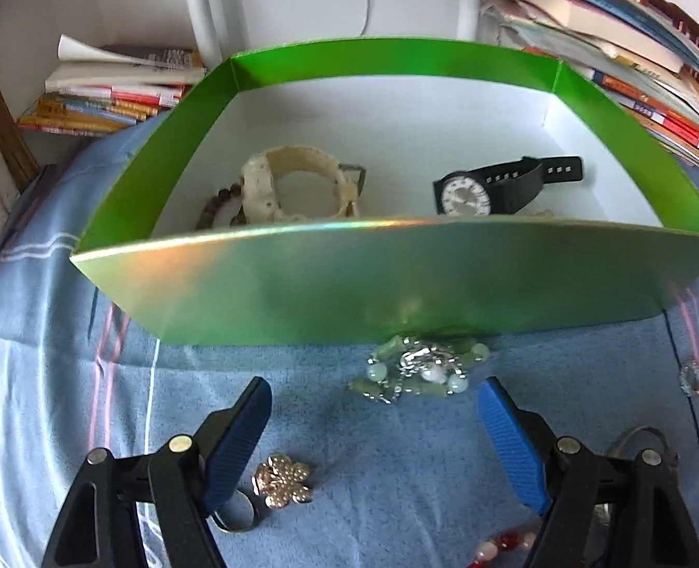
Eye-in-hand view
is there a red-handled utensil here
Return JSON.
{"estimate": false}
Find a black watch. Give the pixel, then the depth in cm. Return JSON.
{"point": [503, 183], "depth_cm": 14.0}
Give the pixel coordinates of the shiny green cardboard box. Return JSON.
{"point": [373, 282]}
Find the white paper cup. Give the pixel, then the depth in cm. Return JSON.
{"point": null, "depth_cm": null}
